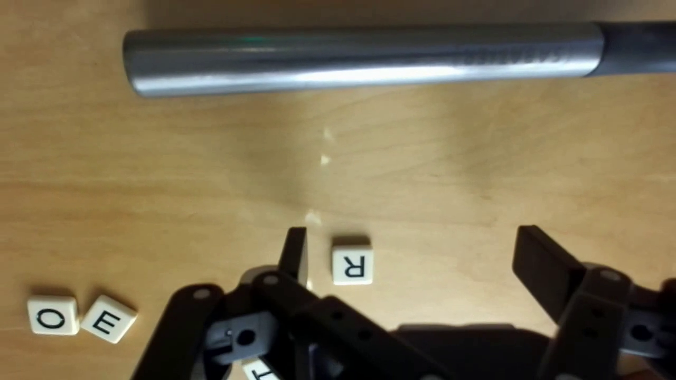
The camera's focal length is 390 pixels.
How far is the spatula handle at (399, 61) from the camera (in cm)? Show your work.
Real span ≈ 1.8 cm
Endpoints: (399, 27), (400, 83)
Apparent span = sqrt((400 - 399)^2 + (83 - 27)^2) = 56 px
Distance = focal length * real span / apparent span = 390 * 1.8 / 56 = 12.5 cm
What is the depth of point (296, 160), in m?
0.16
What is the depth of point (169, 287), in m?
0.17
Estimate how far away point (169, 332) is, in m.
0.09
